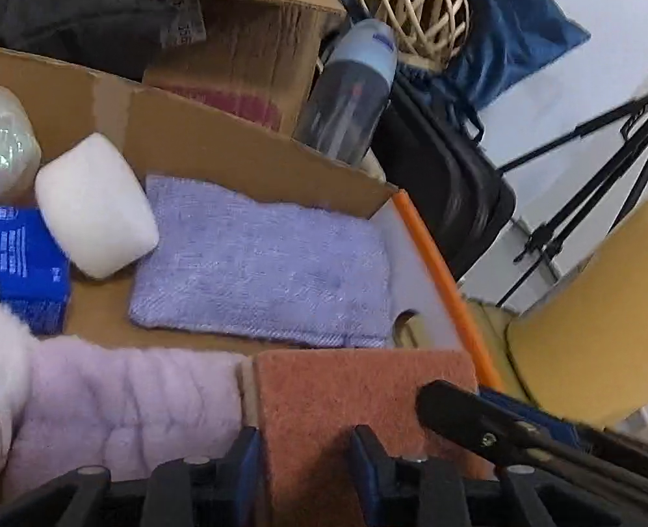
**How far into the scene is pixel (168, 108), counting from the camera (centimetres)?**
23.7cm.

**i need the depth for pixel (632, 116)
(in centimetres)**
77.8cm.

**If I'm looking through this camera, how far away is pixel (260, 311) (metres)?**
0.229m.

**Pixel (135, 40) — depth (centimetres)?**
25.5cm.

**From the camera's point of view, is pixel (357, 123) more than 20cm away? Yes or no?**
Yes.

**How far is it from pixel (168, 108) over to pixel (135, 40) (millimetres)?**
65mm.

